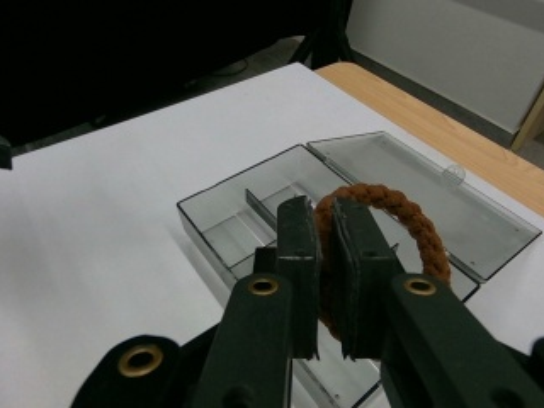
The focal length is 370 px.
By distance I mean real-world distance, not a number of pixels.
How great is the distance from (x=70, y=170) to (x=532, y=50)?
4.417 feet

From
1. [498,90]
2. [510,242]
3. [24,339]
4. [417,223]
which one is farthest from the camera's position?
[498,90]

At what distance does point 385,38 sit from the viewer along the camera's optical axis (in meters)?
1.53

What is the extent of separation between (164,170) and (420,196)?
24.9 centimetres

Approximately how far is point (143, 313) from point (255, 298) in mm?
227

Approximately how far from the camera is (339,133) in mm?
410

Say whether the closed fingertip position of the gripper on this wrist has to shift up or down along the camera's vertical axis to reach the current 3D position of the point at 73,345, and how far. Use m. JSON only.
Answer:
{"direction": "down", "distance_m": 0.088}

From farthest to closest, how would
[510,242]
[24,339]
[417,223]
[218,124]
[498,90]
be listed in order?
1. [498,90]
2. [218,124]
3. [510,242]
4. [24,339]
5. [417,223]

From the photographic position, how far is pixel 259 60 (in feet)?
5.97

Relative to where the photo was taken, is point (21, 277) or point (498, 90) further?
point (498, 90)

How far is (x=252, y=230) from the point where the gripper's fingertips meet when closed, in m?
0.20

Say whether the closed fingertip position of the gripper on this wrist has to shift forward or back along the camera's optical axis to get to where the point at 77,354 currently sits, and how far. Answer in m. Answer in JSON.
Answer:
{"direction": "forward", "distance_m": 0.136}

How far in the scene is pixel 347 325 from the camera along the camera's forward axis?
78mm

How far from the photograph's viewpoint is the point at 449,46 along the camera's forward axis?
1.33 m

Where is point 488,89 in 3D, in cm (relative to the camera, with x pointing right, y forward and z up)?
(78.3, 129.2, 41.5)

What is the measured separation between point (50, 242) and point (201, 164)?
149 mm

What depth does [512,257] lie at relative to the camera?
0.26 meters

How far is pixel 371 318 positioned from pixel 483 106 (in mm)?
1530

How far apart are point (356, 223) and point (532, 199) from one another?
368mm

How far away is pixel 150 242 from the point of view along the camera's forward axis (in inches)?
12.25

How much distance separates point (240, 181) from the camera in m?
0.30

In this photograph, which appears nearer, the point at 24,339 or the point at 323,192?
the point at 24,339

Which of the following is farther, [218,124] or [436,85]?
[436,85]

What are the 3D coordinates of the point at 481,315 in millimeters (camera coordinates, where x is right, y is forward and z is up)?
(152, 259, -80)

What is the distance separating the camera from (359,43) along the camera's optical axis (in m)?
1.66

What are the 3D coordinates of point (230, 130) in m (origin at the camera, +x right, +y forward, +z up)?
(-0.046, 0.416, 0.083)

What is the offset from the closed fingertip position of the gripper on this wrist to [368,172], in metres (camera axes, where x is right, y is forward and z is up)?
(0.072, 0.215, 0.035)
